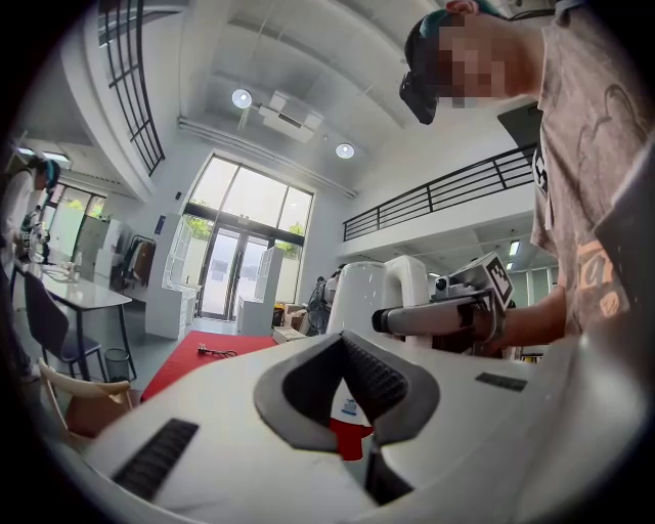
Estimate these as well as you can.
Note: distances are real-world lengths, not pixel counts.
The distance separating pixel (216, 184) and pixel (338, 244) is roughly 4064 mm.
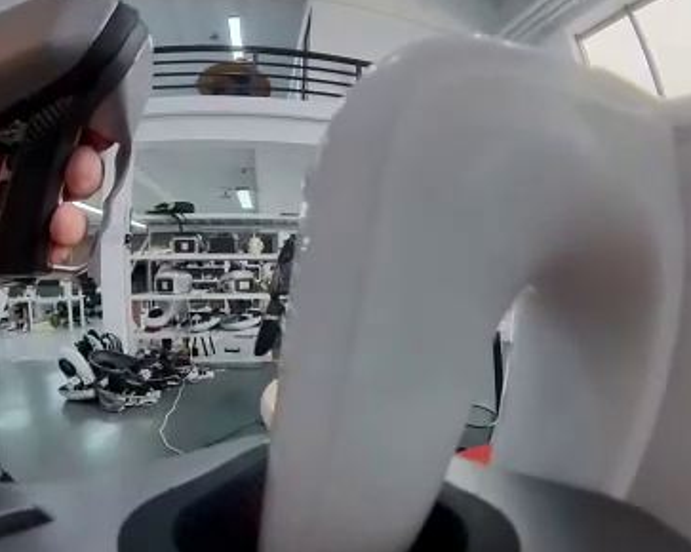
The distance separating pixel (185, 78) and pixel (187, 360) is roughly 3149 mm.
